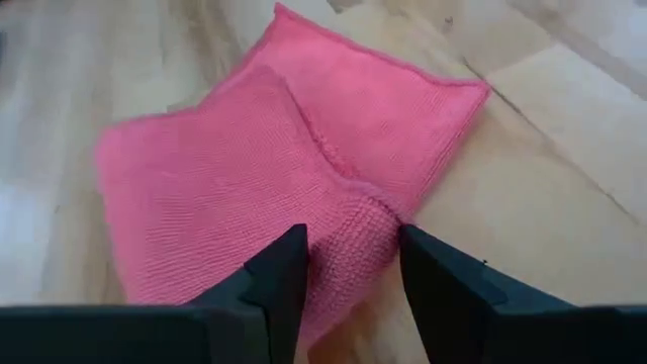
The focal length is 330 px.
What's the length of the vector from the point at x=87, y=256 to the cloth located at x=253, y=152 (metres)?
0.109 metres

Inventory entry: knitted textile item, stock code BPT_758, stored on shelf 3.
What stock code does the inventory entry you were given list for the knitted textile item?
BPT_758

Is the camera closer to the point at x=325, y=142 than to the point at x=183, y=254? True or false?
false

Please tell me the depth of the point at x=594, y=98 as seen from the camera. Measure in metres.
0.156 metres

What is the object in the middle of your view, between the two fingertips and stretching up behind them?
It is a pink knitted cloth.

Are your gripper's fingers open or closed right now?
Partly open, around some fabric

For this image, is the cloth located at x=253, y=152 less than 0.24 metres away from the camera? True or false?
true

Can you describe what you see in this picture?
A folded pink knitted cloth lies on a light wooden surface, with part of it bunched up between two black gripper fingers.

